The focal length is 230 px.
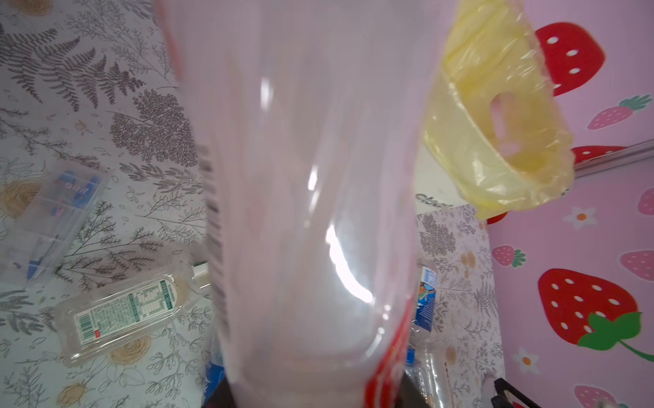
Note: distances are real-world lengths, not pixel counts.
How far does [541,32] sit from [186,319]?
2.275ft

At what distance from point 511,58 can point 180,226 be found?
472 mm

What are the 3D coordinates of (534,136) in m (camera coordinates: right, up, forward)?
(0.247, 0.084, 0.260)

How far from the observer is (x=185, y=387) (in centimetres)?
27.8

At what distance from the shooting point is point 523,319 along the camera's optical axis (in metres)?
0.670

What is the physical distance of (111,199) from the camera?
282 mm

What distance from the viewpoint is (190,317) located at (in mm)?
296

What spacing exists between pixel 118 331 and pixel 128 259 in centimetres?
9.0

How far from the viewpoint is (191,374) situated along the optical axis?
0.930 ft

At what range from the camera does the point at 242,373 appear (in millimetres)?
72

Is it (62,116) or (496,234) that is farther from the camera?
(496,234)

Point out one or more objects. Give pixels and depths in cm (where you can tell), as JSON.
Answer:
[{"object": "red label", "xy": [391, 367], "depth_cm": 7.3}, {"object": "flat clear bottle", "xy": [123, 310]}]

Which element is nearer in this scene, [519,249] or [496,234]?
[519,249]

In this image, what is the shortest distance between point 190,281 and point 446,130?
1.056 ft

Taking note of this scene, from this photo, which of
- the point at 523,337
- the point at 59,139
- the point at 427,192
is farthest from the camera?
the point at 523,337

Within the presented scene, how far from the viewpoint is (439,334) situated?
1.724ft

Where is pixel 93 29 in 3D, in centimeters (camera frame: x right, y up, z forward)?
(-30.5, 23.8, 31.2)

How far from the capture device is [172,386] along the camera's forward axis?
10.69 inches
